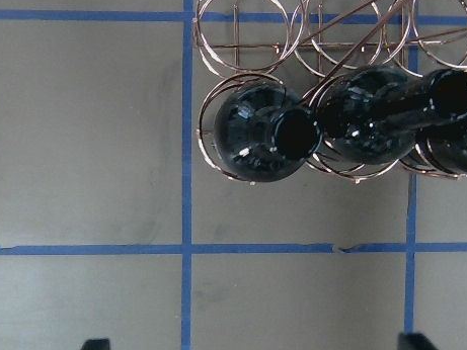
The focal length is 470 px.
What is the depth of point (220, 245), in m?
0.493
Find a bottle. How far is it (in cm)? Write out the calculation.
Location: (374, 111)
Endpoints: (393, 160), (397, 69)
Size in pixels = √((397 − 393)² + (160 − 69)²) = 91 px
Real size ≈ 6.3 cm
Distance = focal length × real size ÷ size in pixels = 470 × 6.3 ÷ 91 = 32.5 cm
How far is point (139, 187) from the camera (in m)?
0.486
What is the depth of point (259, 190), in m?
0.492
